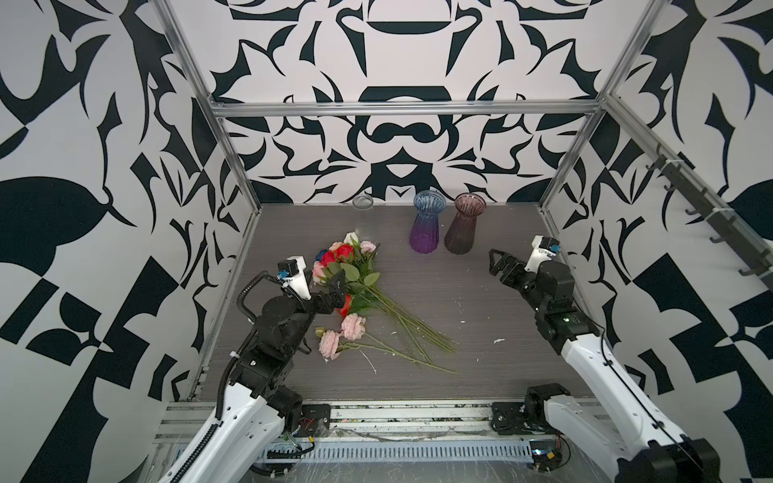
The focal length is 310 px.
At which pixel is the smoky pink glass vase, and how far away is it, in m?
(468, 205), 0.998 m
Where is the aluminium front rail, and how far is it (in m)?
(423, 422), 0.761 m
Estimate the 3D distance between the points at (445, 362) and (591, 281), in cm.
57.6
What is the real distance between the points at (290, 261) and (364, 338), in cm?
37.2
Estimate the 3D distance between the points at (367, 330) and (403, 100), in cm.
71.7
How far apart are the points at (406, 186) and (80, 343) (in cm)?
100.4
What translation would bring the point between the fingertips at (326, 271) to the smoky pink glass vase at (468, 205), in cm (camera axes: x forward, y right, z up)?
26.2, 41.1, 18.4
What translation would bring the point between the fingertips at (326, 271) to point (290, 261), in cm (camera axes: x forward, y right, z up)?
-11.4, -5.1, 3.4
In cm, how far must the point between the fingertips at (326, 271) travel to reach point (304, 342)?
16.6
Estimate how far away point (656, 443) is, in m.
0.407
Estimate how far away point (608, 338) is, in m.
0.938
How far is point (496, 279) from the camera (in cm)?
73.3
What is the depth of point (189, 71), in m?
0.853
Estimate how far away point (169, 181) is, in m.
0.798
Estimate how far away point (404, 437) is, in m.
0.734
